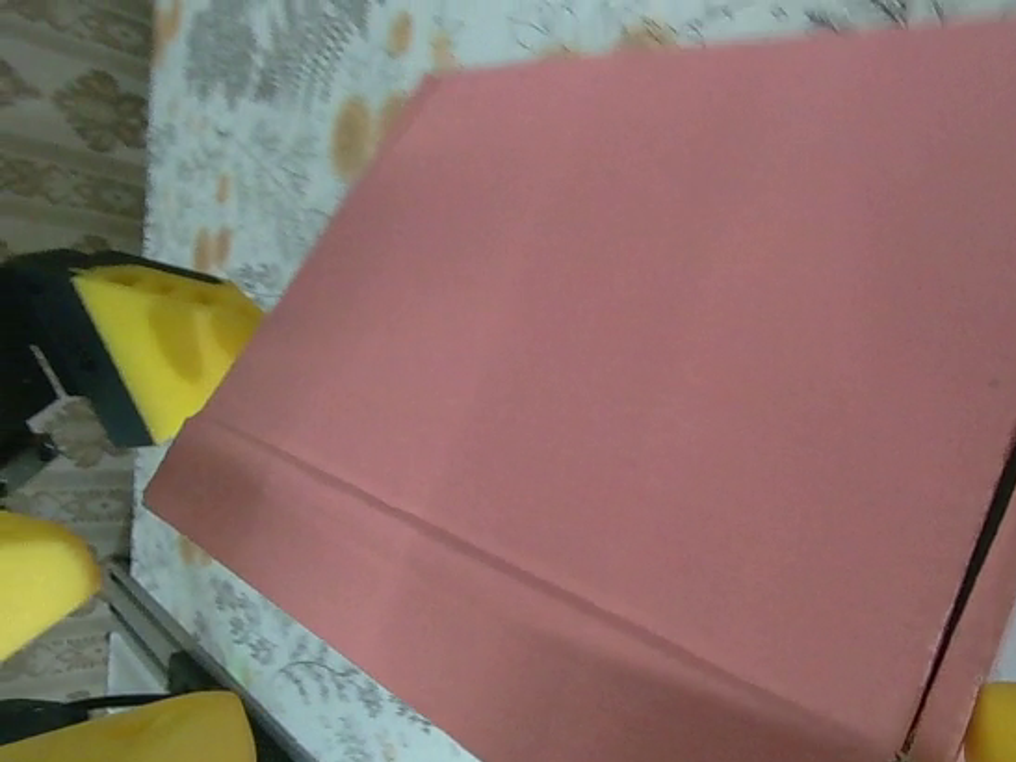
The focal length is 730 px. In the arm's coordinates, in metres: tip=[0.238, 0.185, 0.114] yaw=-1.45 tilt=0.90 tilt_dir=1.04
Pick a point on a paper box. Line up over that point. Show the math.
Paper box: at (645, 426)
Spot straight below the gripper: (677, 698)
Error right in the picture ≈ -0.016 m
Error up in the picture ≈ 0.041 m
Picture right, in the arm's axes = (cos(yaw), sin(yaw)) = (cos(-1.45), sin(-1.45)) = (0.121, -0.993)
Picture up, in the arm's axes = (-sin(yaw), cos(yaw)) = (0.993, 0.121)
Move = error right · picture right + error up · picture up = -0.016 · (0.121, -0.993) + 0.041 · (0.993, 0.121) = (0.039, 0.021) m
New position = tip + move = (0.238, 0.185) + (0.039, 0.021) = (0.277, 0.206) m
Distance to move = √(0.039² + 0.021²) = 0.044 m
Lined up before moving (within 0.02 m)? 0.044 ≥ 0.02, so no
